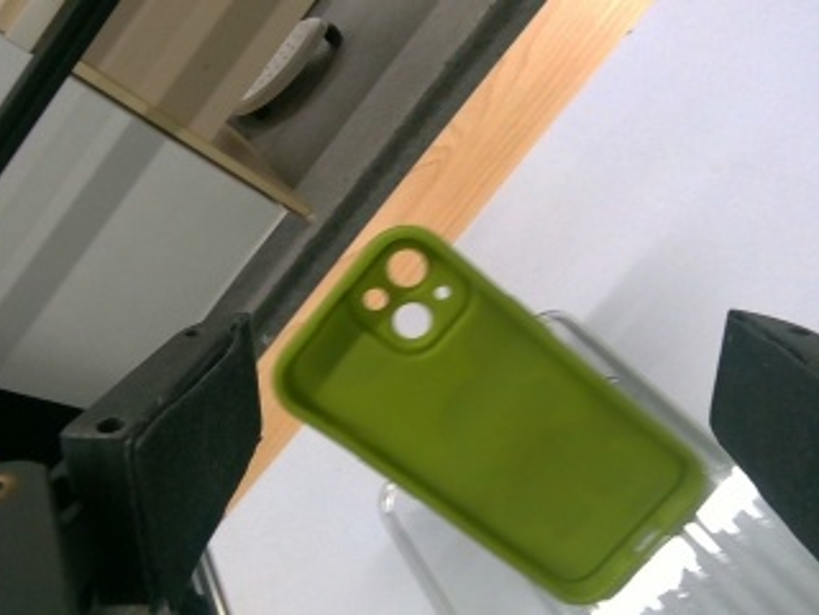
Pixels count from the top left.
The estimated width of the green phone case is 75mm.
